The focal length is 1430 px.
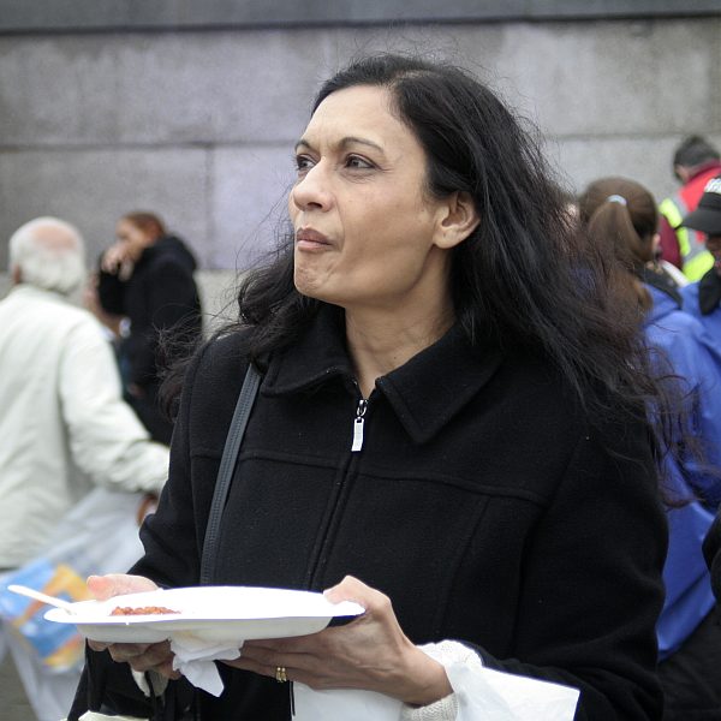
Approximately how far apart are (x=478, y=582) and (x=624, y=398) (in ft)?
1.31

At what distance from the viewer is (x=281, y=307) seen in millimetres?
2699

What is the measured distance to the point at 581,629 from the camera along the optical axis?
2.29m

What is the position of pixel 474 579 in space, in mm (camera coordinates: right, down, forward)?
(181, 349, 2279)

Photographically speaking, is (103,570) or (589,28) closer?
(103,570)

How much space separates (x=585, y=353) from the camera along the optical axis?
2441mm

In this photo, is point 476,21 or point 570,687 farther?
point 476,21

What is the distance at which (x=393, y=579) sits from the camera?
7.57 ft

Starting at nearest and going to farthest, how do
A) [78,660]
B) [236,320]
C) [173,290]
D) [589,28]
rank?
[236,320]
[78,660]
[173,290]
[589,28]

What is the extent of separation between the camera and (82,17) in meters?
10.2

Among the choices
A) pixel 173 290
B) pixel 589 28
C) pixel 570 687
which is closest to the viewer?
pixel 570 687

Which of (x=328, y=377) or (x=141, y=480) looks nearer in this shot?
(x=328, y=377)

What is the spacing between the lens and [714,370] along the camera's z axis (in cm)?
406

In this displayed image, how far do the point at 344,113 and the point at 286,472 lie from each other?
624 millimetres

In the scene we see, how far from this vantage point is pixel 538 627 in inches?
90.8

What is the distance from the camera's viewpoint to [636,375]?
2.48m

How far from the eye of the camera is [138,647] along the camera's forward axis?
2.15 meters

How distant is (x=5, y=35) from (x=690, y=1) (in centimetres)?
484

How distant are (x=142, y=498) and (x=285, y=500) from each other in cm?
266

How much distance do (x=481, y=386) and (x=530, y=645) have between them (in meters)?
0.44

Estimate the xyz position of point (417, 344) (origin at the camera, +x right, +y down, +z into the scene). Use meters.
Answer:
(0.10, -0.03, 2.54)

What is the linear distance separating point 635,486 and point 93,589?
89 centimetres

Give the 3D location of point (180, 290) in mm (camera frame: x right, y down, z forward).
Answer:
(-1000, -391, 7977)
